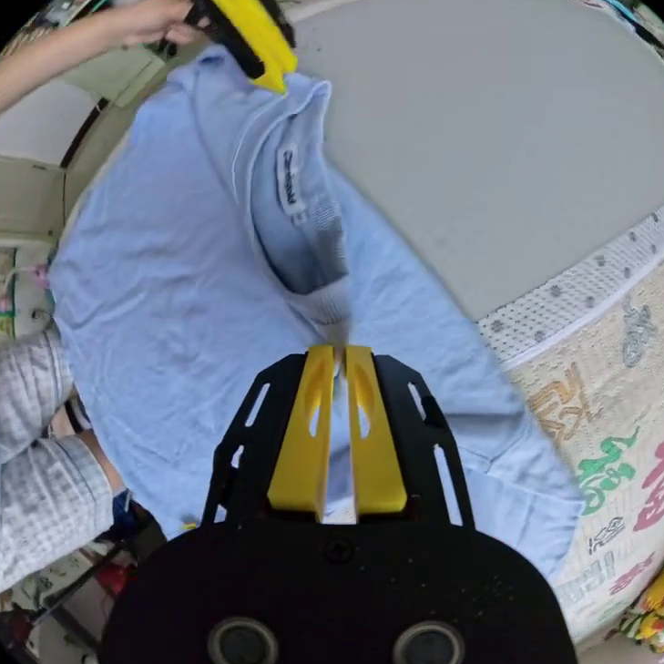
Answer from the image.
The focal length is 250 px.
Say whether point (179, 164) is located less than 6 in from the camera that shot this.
no
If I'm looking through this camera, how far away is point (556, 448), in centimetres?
18.1
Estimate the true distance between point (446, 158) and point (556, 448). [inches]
11.9
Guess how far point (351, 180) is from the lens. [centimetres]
20.7
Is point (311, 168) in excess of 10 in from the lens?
no
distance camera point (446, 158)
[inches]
7.2
